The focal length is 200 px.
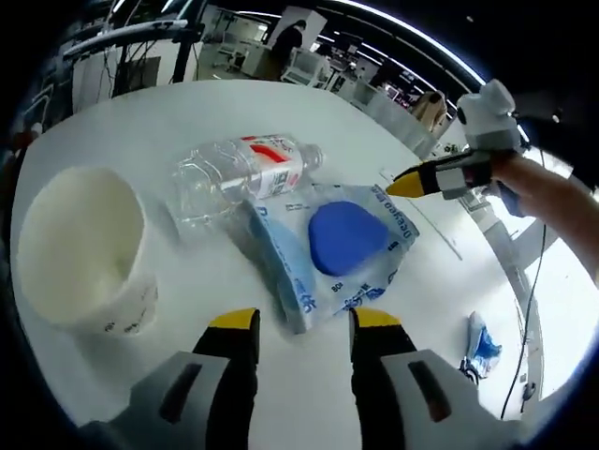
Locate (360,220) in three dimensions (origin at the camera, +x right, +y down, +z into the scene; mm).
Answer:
(63, -3, 216)

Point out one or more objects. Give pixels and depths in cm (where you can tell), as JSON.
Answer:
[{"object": "white table", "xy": [308, 122], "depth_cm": 38.2}, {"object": "clear plastic bottle", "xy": [239, 173]}, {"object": "white paper cup", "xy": [84, 248]}, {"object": "blue-and-white packet", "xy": [289, 272], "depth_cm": 13.1}]

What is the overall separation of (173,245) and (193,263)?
0.85 inches

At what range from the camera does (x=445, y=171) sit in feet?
0.51

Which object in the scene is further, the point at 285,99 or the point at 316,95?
the point at 316,95

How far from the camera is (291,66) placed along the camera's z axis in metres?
2.19

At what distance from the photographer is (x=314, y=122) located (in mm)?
401

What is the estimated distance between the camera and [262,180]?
0.470ft

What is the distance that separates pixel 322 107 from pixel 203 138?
1.470 ft

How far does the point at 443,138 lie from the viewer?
4.12 metres

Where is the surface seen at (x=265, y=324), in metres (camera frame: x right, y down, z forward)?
(-0.027, 0.069, 0.120)

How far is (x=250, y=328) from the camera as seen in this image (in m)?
0.08

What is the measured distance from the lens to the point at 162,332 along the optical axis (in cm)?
8.3

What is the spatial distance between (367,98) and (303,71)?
38.44 inches

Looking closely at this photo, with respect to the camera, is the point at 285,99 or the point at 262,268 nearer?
the point at 262,268

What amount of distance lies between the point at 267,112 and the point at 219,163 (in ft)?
0.88

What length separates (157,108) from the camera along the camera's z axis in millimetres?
205

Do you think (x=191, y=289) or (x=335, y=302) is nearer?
(x=191, y=289)
